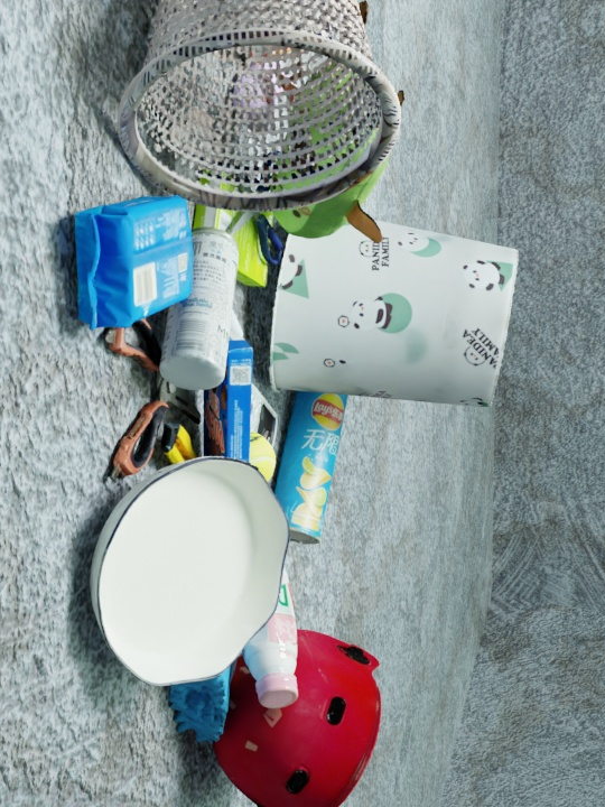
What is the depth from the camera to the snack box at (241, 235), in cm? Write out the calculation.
Edges: (196, 204), (266, 285)
Real size across the view ~ 11.1 cm
Size in pixels = sqrt((266 - 196)**2 + (285 - 204)**2) = 107 px
Focal length ~ 1030 px
Depth = focal length * real size / size in pixels = 1030 * 11.1 / 107 = 106.9 cm
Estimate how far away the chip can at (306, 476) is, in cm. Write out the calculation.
Edges: (320, 393), (293, 540)
Real size across the view ~ 18.8 cm
Size in pixels = sqrt((320 - 293)**2 + (540 - 393)**2) = 149 px
Depth = focal length * real size / size in pixels = 1030 * 18.8 / 149 = 130.0 cm
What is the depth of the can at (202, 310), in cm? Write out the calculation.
Edges: (217, 230), (187, 389)
Real size across the view ~ 14.7 cm
Size in pixels = sqrt((217 - 187)**2 + (389 - 230)**2) = 162 px
Depth = focal length * real size / size in pixels = 1030 * 14.7 / 162 = 93.5 cm
